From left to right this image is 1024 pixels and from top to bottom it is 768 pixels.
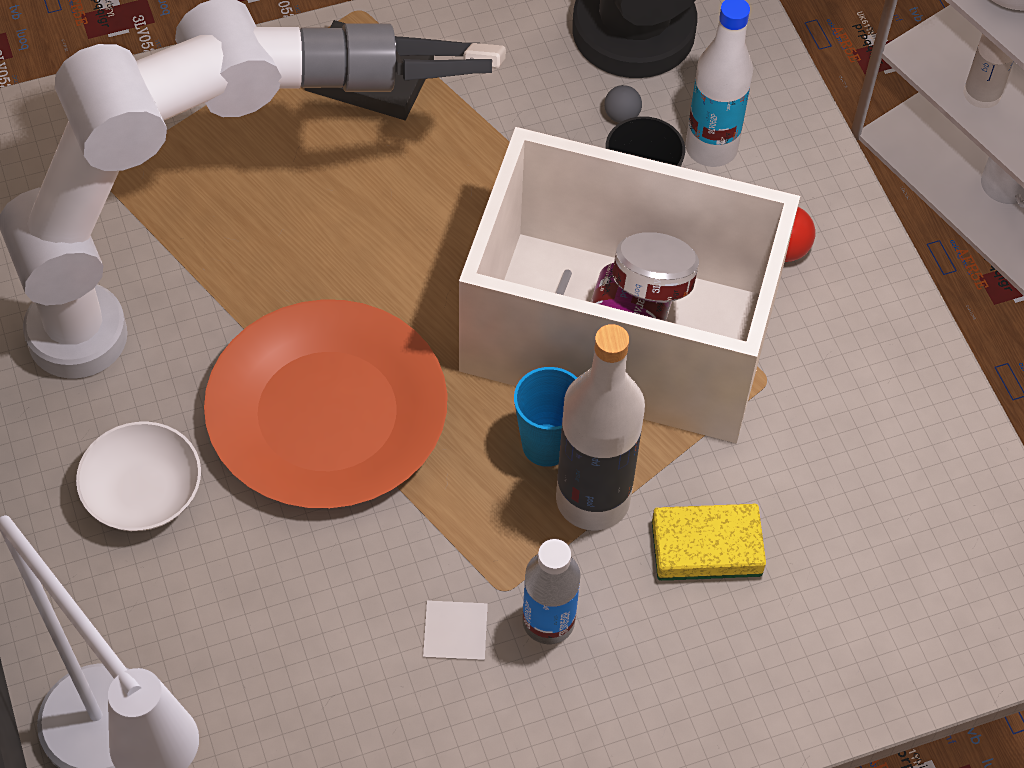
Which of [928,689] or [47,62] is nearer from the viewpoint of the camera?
[928,689]

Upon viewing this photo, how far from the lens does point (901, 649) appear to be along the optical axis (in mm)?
1999

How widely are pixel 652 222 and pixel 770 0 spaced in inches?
16.82

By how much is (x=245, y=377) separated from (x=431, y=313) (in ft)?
0.69

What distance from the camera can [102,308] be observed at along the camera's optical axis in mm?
2141

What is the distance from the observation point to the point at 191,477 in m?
2.06

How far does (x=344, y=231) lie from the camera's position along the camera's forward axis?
7.352 ft

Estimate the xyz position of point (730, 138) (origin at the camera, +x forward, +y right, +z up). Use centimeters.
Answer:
(226.1, 24.2, 27.1)

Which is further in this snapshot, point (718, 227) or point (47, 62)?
point (47, 62)

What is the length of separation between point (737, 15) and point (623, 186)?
212 millimetres

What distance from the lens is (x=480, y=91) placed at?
7.702 ft

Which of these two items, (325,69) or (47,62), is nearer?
(325,69)

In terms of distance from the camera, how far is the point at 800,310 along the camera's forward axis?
2.20 metres

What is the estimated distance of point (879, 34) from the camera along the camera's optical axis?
3.24 m

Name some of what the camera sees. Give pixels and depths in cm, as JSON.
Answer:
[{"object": "plate", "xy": [325, 403], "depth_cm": 212.3}, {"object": "bottle", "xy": [721, 90], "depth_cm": 218.5}]

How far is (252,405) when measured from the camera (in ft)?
6.95

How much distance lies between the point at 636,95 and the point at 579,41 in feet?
0.37

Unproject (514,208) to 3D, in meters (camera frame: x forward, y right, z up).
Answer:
(2.150, 0.003, 0.185)
